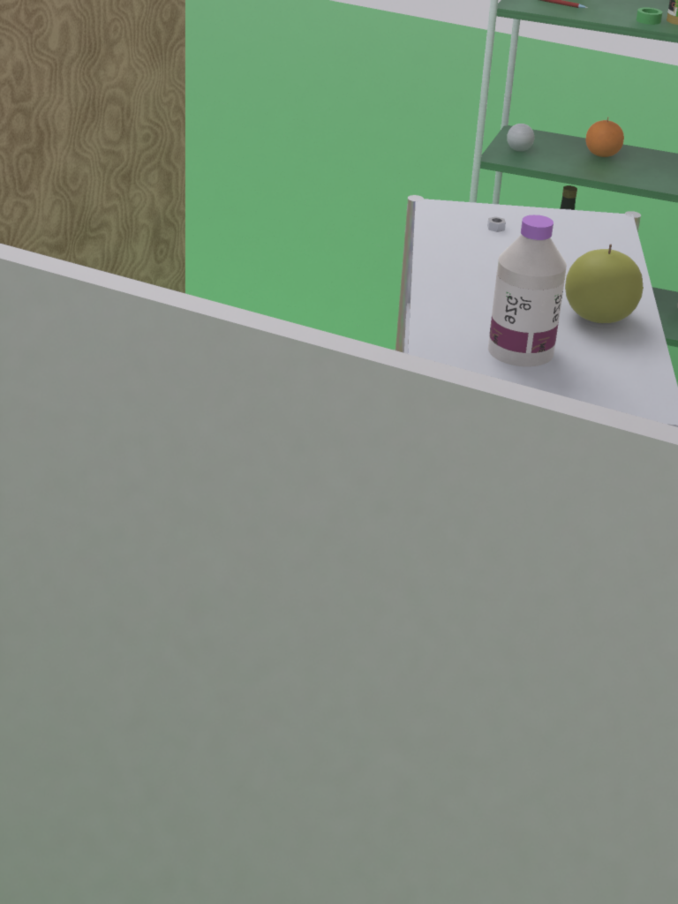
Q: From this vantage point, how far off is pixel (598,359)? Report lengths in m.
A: 1.52 metres
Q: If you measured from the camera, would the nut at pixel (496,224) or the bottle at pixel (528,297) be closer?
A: the bottle
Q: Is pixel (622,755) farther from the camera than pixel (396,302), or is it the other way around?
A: pixel (396,302)
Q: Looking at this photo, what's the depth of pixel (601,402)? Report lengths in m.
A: 1.45 metres
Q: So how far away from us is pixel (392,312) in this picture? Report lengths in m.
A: 3.95 metres
